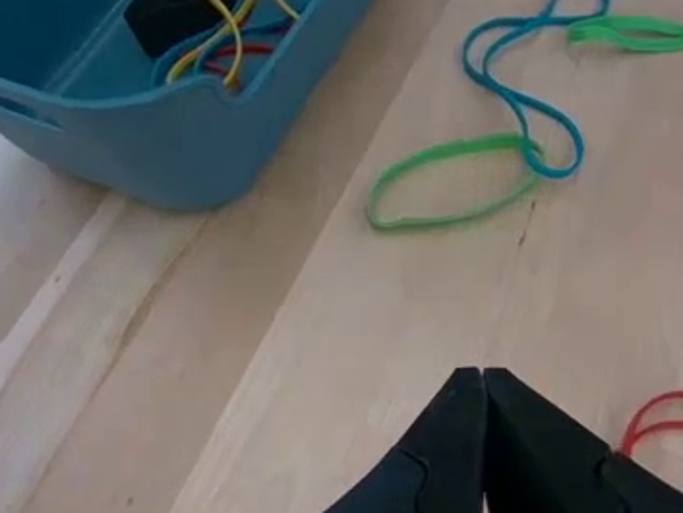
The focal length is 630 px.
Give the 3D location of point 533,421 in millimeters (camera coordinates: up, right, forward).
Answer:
(-22, 25, 79)

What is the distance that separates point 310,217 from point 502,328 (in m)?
0.09

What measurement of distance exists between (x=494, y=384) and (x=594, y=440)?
0.93 inches

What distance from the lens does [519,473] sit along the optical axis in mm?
74

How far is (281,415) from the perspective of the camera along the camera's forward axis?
21.7 cm

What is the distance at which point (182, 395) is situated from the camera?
0.23 m

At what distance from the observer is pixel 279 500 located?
20.3 centimetres

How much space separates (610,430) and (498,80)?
0.527 feet

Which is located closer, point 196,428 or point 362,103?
point 196,428

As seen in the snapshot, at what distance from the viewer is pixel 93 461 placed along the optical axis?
22.0 centimetres

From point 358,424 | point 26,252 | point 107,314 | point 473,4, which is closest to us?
point 358,424

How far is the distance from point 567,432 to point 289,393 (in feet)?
0.51

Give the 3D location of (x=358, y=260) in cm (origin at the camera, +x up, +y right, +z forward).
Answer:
(-0.2, 0.7, 24.3)

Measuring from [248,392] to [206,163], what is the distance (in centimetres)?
8.2

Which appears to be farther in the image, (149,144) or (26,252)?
(26,252)

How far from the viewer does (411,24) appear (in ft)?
1.00

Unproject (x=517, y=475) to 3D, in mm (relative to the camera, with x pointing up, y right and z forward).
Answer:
(-27, 22, 75)

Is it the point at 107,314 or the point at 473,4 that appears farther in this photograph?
the point at 473,4

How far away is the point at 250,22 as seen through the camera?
0.31m

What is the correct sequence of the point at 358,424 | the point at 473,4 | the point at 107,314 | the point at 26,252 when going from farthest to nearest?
the point at 473,4, the point at 26,252, the point at 107,314, the point at 358,424

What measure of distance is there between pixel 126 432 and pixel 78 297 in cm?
6.2

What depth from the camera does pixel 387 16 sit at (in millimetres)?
309

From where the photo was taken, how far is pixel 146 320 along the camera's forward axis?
0.24 meters
